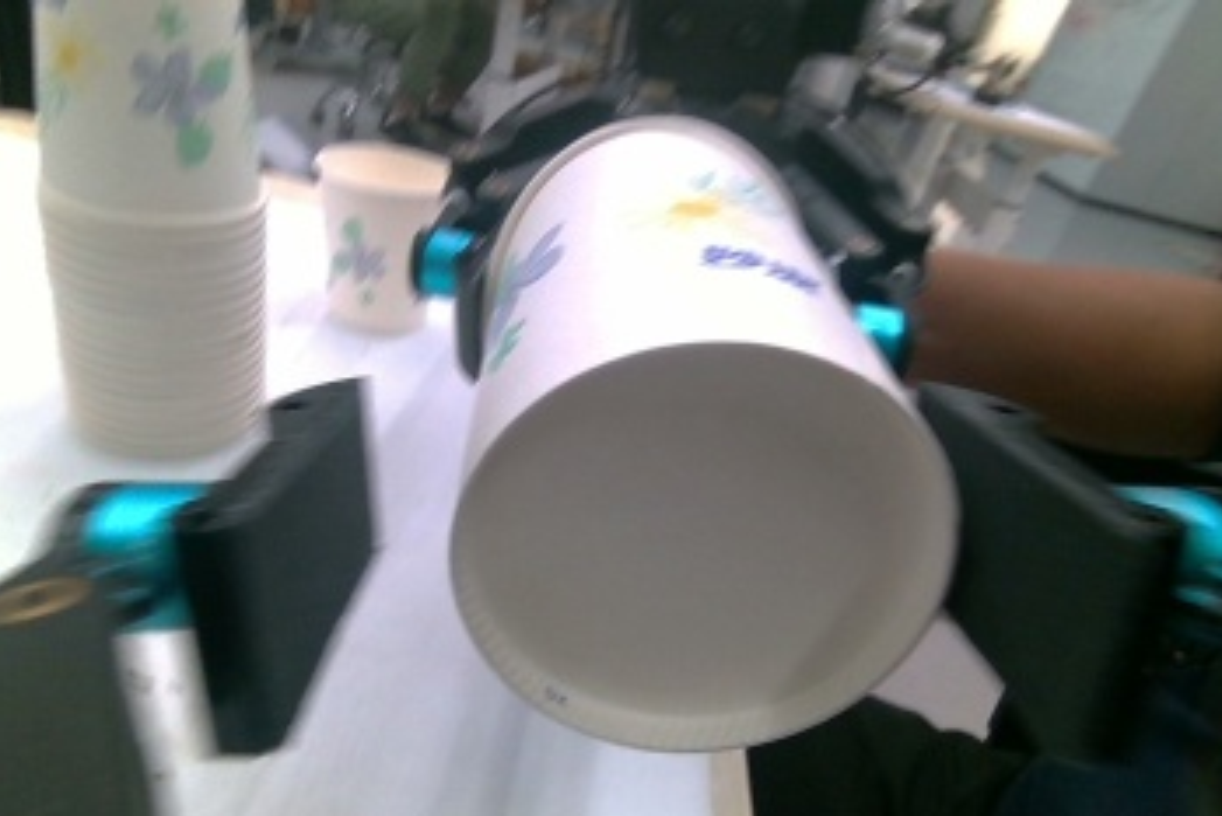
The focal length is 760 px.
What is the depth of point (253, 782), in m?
0.192
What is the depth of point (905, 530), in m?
0.082
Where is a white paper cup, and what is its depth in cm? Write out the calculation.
Location: (369, 281)
Edges: (381, 145), (381, 330)
Size in pixels = 330 − 145 = 185 px
Actual size ≈ 9.8 cm
Distance = focal length × actual size ÷ size in pixels = 760 × 9.8 ÷ 185 = 40.3 cm
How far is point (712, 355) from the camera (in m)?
0.074
